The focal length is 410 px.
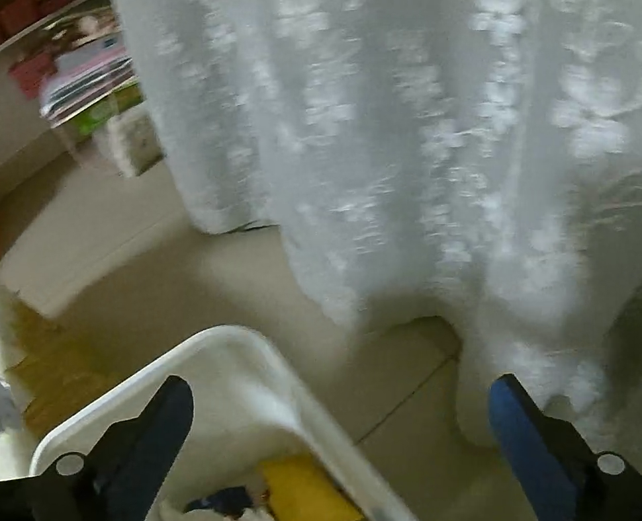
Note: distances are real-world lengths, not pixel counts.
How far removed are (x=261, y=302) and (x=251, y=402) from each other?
0.921 ft

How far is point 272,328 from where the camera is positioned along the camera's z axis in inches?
23.32

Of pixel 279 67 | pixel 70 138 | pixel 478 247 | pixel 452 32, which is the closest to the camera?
pixel 452 32

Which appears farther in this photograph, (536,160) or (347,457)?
(347,457)

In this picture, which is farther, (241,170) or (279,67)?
(241,170)

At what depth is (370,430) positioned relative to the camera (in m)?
0.475

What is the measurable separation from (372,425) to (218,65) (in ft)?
1.639

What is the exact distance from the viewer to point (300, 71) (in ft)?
0.908

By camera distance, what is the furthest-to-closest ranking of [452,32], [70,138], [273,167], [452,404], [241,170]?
[70,138], [241,170], [452,404], [273,167], [452,32]

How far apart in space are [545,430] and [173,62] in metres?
0.540

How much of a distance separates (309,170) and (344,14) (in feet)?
0.498

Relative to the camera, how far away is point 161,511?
0.355m

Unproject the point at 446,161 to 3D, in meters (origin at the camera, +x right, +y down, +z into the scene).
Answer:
(0.108, -0.087, 0.337)

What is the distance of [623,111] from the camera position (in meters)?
0.113

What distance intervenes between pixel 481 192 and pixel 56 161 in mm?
1298

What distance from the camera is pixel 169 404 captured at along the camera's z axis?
0.102 m

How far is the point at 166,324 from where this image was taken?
62.9 centimetres

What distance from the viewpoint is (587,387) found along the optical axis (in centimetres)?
31.7

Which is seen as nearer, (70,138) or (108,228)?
(108,228)

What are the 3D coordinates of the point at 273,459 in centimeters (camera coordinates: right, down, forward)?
(-5.7, 22.9, 43.1)

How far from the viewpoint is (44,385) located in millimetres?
330

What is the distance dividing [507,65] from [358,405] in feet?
1.384

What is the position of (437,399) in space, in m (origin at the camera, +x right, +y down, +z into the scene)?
(0.148, 0.177, 0.486)
